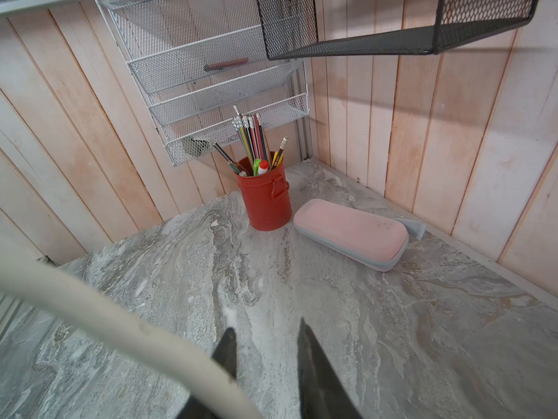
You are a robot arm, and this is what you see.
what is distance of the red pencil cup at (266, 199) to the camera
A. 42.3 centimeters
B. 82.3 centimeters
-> A
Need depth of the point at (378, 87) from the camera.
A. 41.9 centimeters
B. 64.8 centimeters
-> A
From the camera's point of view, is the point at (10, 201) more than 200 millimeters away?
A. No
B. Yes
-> B
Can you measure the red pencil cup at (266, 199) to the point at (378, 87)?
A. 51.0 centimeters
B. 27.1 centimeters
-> B
